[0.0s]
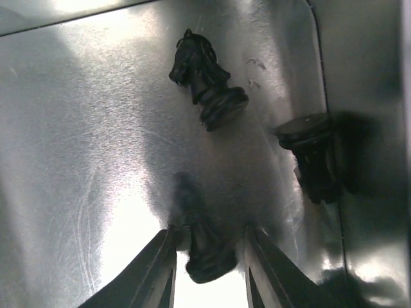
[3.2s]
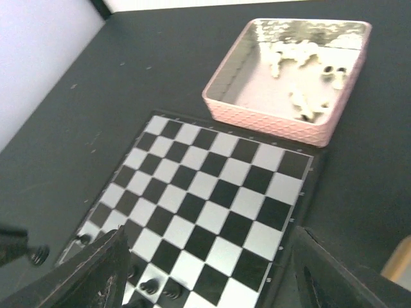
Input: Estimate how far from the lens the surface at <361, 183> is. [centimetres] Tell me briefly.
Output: It's about 27.4 centimeters away.
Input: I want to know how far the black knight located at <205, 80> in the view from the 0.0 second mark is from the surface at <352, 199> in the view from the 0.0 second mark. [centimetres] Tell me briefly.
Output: Looks like 6.1 centimeters.
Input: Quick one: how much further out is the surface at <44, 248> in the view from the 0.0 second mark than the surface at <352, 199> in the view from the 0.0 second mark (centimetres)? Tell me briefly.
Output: That's about 2.4 centimeters.
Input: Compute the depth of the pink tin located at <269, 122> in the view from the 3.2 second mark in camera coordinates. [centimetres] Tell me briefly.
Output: Maybe 31.5 centimeters.
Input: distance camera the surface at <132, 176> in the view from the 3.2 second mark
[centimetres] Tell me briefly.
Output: Around 37.1 centimeters.
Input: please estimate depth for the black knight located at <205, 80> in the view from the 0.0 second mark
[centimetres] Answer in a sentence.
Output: The black knight located at <205, 80> in the view from the 0.0 second mark sits about 7.9 centimeters away.
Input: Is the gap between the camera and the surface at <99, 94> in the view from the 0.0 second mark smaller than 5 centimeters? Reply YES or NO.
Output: NO.
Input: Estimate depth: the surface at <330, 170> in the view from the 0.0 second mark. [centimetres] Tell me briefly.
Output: 8.8 centimeters from the camera.
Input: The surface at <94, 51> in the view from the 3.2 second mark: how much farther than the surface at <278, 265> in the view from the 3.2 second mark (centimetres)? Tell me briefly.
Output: Something like 39.6 centimeters.
